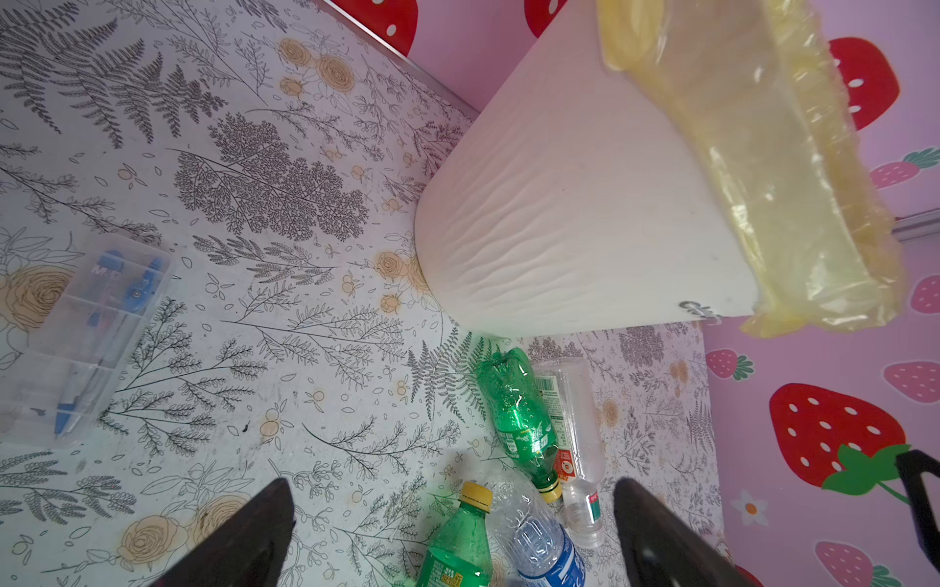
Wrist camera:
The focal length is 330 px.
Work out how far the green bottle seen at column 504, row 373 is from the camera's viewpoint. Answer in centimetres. 35.1
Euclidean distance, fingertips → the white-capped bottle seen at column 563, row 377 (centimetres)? 31.2
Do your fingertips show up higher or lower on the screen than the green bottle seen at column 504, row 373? lower
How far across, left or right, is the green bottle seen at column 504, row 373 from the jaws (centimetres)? right: 5.5
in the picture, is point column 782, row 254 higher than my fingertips yes
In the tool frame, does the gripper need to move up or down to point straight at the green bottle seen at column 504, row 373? down
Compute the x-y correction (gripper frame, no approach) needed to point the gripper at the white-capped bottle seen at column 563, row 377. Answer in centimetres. right: 12.7, down: 14.9
